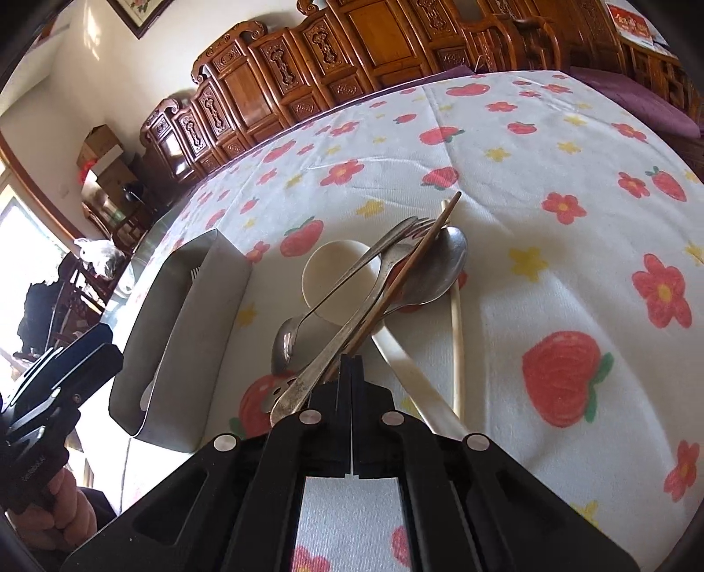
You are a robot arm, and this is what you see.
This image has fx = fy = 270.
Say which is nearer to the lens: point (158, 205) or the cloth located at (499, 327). It's the cloth located at (499, 327).
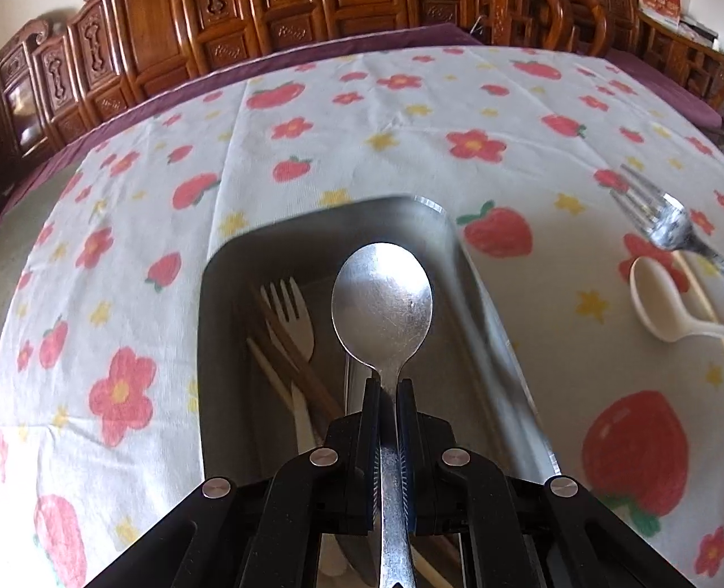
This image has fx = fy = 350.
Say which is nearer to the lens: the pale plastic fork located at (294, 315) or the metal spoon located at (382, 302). It's the metal spoon.
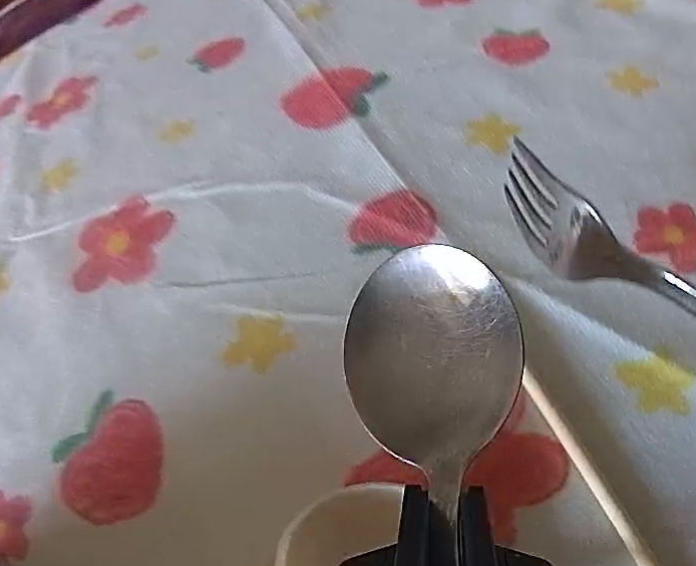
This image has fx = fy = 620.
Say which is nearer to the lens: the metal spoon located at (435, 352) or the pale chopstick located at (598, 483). It's the metal spoon.
